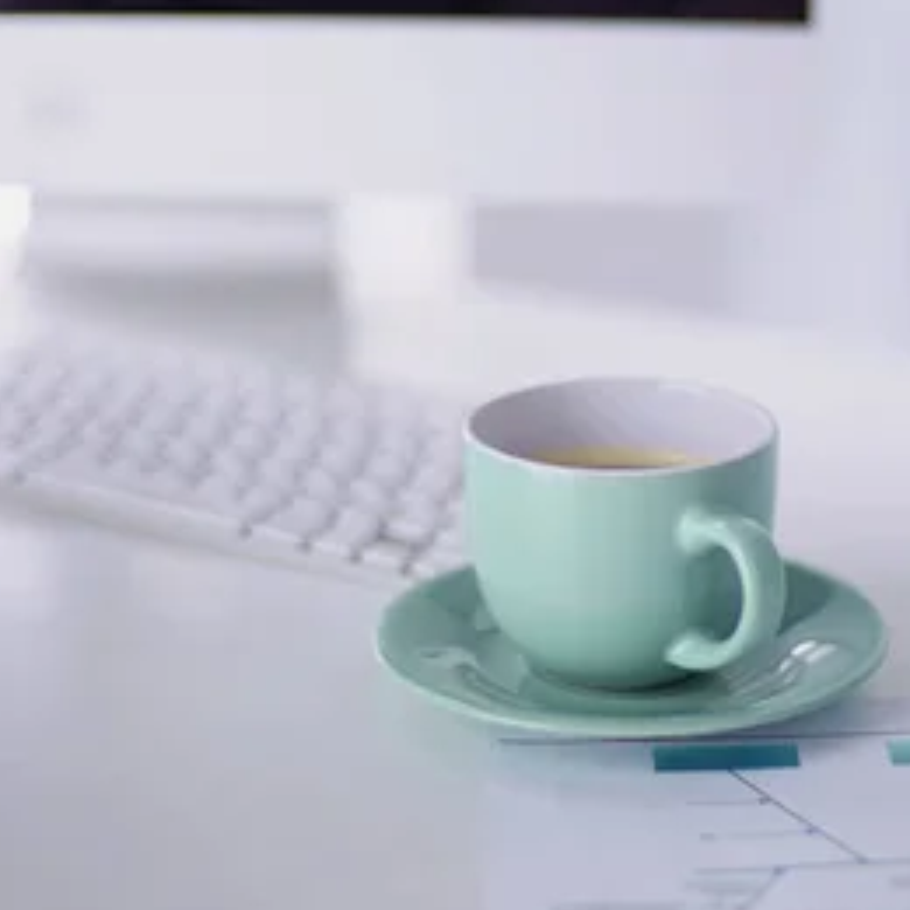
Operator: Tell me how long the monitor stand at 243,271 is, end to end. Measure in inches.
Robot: 7.5 in
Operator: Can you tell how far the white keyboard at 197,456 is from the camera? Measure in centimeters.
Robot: 107.8 cm
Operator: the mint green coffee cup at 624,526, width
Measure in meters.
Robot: 0.092 m
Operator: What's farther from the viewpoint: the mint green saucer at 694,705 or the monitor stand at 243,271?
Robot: the monitor stand
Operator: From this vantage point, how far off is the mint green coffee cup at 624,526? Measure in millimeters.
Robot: 868 mm
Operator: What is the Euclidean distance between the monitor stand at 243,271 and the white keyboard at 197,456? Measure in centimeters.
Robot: 31.2 cm
